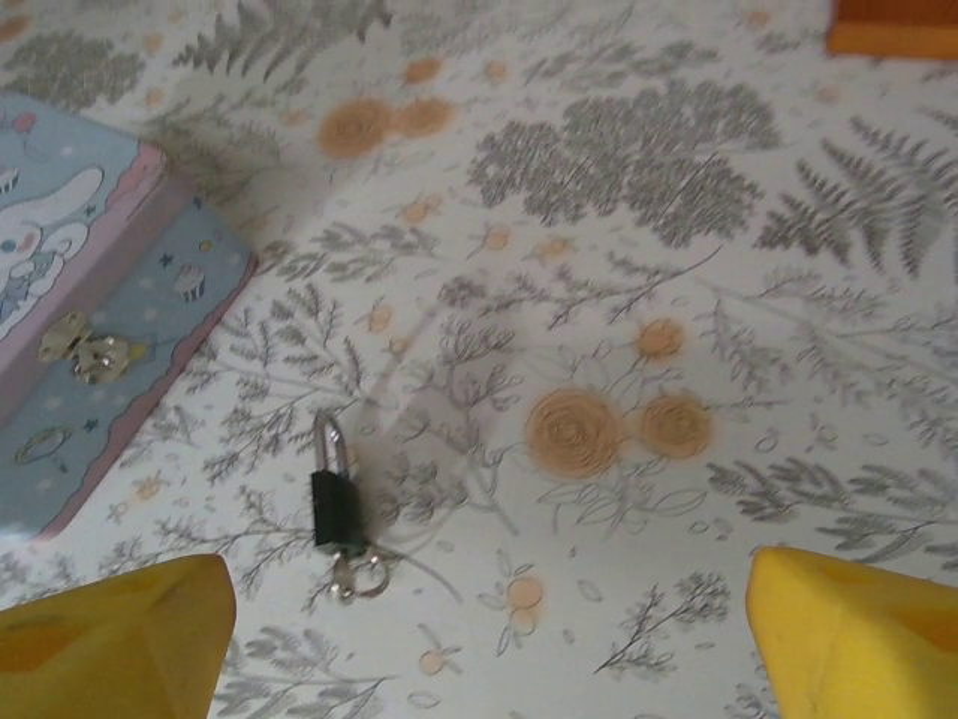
If I'm looking through this camera, how far away is the tin seen at x=90, y=300? (in cm) -> About 23.1 centimetres
Before grasping the tin seen at x=90, y=300, should you move the gripper right? Answer yes or no. -> No
